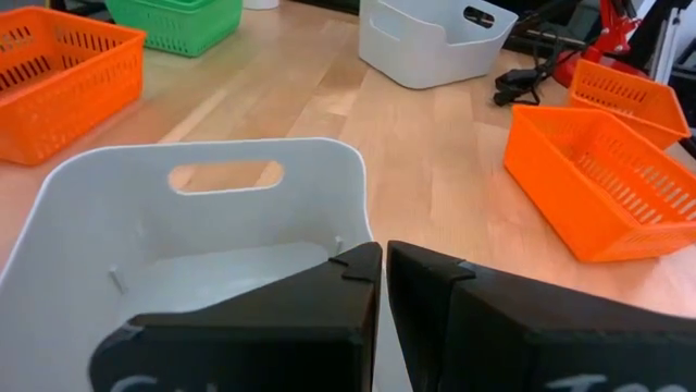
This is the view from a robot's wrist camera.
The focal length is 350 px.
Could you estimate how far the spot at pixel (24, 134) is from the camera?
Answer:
I'd estimate 24.6 centimeters.
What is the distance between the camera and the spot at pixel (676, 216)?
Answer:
It's 30.5 centimeters away.
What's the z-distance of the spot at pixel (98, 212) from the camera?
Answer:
17.5 centimeters or so.
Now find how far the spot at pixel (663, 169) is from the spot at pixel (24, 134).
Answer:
Somewhere around 52.4 centimeters.
